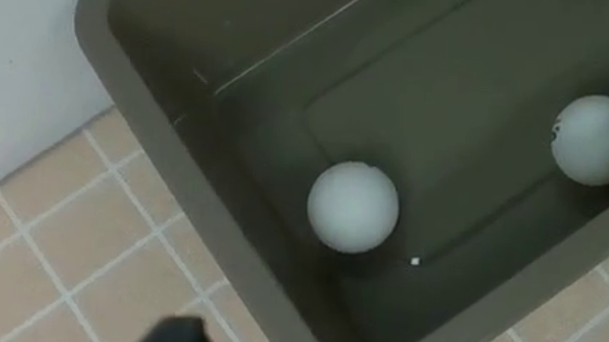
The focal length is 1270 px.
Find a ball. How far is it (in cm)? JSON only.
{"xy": [351, 207], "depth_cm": 53.8}
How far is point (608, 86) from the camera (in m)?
0.596
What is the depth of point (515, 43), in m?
0.610
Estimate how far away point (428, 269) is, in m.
0.562
